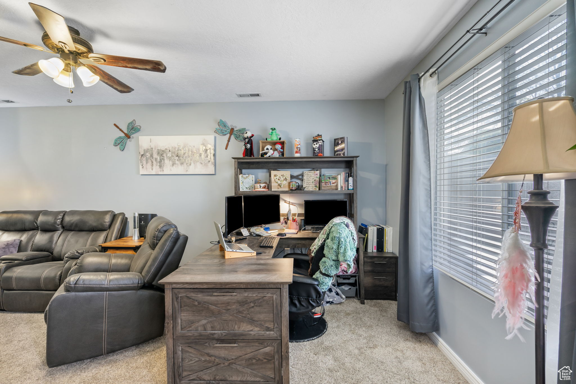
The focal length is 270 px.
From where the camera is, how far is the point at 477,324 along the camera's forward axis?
168cm

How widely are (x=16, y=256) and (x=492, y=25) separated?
181 inches

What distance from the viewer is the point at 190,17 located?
1806 millimetres

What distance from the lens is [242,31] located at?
1.98 meters

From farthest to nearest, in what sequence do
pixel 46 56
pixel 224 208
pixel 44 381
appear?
pixel 224 208 → pixel 46 56 → pixel 44 381

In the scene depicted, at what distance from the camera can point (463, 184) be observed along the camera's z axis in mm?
1812

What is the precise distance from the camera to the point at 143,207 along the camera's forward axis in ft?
12.1

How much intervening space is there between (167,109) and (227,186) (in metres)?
1.31

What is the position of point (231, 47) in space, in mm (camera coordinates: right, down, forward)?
(-459, -1179, 2195)

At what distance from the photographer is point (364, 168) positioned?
11.5 ft

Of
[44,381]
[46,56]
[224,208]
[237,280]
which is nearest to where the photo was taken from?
[237,280]

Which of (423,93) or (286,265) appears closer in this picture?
(286,265)

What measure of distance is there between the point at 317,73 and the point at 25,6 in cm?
217

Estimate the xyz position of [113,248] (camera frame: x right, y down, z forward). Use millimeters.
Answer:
(-1993, 650, 3084)

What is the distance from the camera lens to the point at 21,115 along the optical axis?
372 cm

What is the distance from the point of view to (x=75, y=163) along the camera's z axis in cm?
372

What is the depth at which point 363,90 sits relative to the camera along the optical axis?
3166mm

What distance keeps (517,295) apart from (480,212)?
0.84 m

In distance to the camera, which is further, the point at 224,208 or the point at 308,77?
the point at 224,208

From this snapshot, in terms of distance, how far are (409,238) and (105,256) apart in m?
2.66

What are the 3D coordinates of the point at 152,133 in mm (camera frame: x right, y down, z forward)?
(-1829, -792, 3648)

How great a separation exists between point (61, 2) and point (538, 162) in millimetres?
2518
